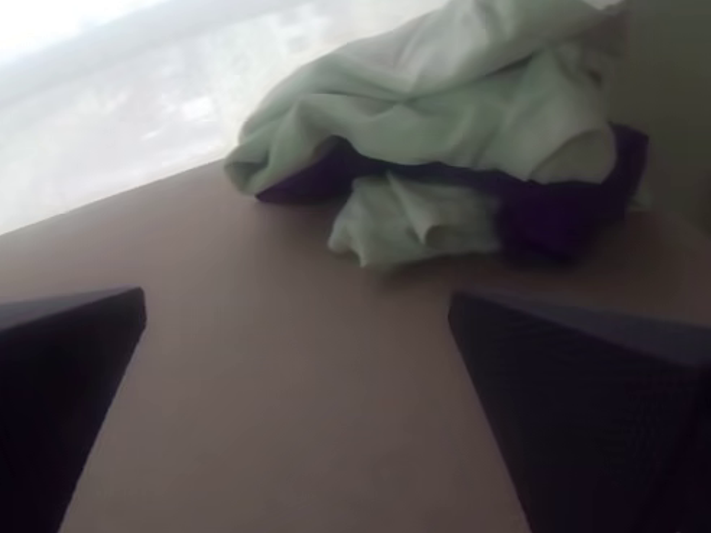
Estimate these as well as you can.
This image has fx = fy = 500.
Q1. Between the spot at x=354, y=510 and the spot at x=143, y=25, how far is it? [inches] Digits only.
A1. 25.0

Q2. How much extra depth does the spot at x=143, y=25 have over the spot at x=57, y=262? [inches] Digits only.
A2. 6.0

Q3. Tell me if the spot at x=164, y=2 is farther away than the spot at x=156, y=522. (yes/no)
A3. Yes.

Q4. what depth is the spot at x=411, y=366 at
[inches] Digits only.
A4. 9.8

